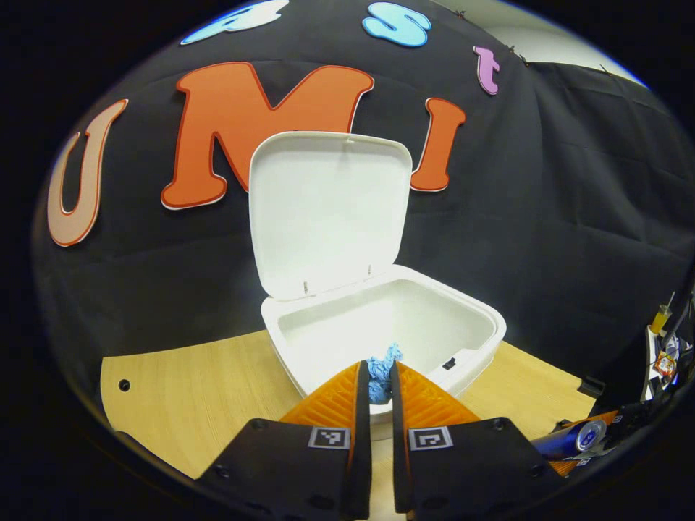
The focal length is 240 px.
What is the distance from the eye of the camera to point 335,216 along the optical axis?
0.860ft

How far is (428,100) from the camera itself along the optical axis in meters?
0.415

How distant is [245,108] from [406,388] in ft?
1.493

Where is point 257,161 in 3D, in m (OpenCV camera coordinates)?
(-0.087, -0.104, 0.188)

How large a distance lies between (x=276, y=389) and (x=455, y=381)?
1.260 feet

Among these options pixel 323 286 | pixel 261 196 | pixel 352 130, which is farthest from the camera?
pixel 352 130

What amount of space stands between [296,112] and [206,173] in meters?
0.193

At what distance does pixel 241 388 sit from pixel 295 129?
56.6 cm

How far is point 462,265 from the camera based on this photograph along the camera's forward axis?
70.6 centimetres

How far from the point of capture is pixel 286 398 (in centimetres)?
36.6

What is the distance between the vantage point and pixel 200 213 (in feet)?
1.100

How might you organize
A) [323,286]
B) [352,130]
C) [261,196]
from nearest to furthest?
[261,196] < [323,286] < [352,130]

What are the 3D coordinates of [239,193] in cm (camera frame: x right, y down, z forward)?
(-19.1, -13.1, 36.0)

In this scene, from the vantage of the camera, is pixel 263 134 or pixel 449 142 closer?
pixel 263 134

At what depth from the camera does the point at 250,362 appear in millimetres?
437

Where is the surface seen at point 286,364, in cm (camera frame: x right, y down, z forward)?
(-5.1, 9.2, 16.2)

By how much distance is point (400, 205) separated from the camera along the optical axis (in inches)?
11.79

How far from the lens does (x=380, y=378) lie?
0.126 metres

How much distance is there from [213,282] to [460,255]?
713mm

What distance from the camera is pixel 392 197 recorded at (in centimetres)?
28.7

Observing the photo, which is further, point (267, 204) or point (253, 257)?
point (253, 257)

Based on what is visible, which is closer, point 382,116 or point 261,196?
point 261,196

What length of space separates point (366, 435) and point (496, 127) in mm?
836
